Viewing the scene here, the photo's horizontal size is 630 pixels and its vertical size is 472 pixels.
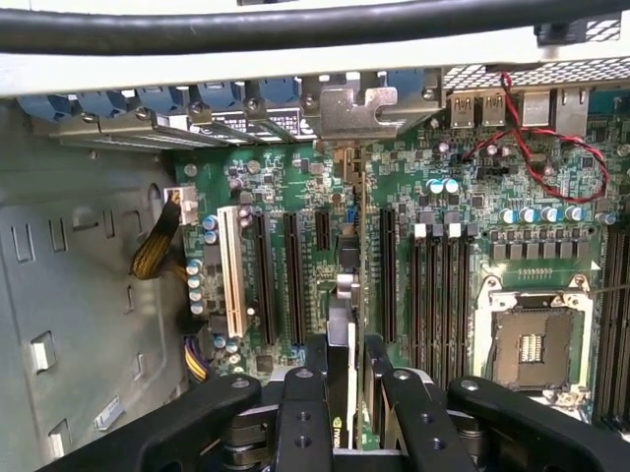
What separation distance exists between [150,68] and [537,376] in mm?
286

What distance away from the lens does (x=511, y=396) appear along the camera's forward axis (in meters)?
0.097

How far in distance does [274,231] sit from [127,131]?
0.126 metres

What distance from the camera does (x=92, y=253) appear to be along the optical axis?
0.587ft

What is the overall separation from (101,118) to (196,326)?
0.155 meters

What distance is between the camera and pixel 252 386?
0.101 m

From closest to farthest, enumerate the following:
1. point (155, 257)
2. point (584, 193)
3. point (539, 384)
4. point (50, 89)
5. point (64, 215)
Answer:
1. point (50, 89)
2. point (64, 215)
3. point (155, 257)
4. point (584, 193)
5. point (539, 384)

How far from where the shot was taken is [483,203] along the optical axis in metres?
0.243

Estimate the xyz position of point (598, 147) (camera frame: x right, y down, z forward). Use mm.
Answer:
(174, -57, 234)

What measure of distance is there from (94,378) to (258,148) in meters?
0.156

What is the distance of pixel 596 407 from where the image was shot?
0.260m

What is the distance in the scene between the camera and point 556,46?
3.57 inches

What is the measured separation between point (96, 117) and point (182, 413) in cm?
11.0

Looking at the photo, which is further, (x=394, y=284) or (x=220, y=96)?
(x=394, y=284)

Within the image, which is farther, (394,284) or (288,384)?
(394,284)

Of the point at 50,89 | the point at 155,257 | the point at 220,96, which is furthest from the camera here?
the point at 155,257

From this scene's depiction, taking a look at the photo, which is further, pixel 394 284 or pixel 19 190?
pixel 394 284

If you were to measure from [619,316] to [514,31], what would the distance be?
24.2 cm

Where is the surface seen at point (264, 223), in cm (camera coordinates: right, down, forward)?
(-3.2, -1.1, 24.5)

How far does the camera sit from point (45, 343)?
0.147 metres

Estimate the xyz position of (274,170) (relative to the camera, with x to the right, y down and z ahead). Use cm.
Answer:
(-2.6, -4.5, 24.9)

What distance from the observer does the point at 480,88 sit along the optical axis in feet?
0.650

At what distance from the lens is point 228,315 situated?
0.825ft
